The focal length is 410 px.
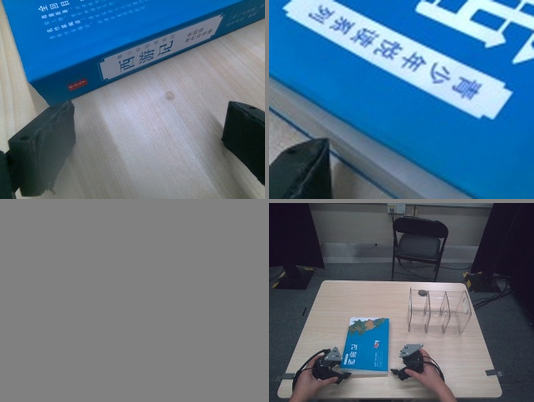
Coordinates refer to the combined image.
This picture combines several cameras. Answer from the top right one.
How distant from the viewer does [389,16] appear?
0.269 feet

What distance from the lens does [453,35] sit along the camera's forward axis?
0.255 feet

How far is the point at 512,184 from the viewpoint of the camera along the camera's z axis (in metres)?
0.058

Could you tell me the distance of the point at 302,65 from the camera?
76 mm

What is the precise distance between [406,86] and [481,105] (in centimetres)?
1.3

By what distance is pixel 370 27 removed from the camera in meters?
0.081

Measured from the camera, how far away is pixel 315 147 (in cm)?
8.9

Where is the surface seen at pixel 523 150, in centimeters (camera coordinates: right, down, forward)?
(1.9, 0.8, 6.1)

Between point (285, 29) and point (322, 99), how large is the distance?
0.019 m

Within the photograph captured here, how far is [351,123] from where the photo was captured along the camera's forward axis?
0.228 feet

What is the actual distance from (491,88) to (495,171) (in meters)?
0.016

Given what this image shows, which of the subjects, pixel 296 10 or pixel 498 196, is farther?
pixel 296 10

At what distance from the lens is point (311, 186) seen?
8.0cm

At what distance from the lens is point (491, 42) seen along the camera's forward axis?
7.6cm

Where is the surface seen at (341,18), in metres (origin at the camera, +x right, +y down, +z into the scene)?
(-0.012, -0.016, 0.083)

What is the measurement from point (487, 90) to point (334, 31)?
3.2cm

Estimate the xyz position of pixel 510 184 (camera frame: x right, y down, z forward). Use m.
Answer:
(0.016, 0.012, 0.058)

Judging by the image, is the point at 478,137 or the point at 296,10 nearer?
the point at 478,137

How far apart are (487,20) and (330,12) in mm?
31
